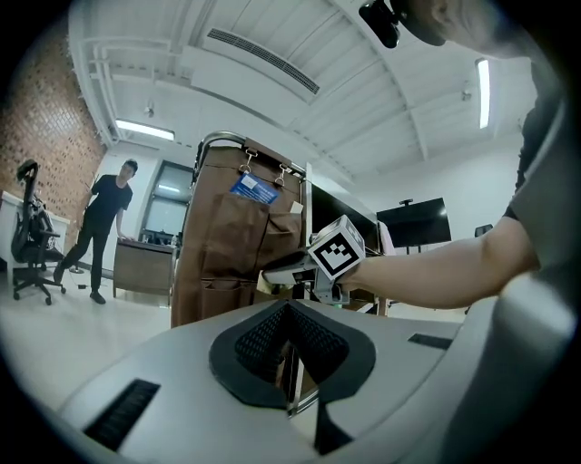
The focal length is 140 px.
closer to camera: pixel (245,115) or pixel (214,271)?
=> Pixel (214,271) is closer.
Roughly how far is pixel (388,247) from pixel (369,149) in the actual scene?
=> Somewhere around 2.84 meters.
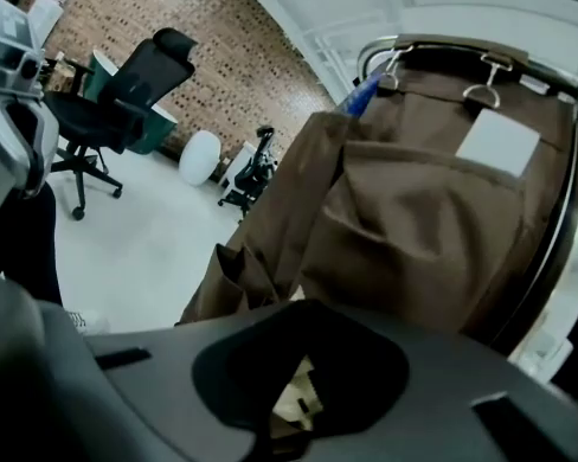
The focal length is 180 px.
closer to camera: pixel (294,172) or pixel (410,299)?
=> Pixel (410,299) is closer.
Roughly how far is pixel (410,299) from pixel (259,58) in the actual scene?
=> Somewhere around 3.10 meters.
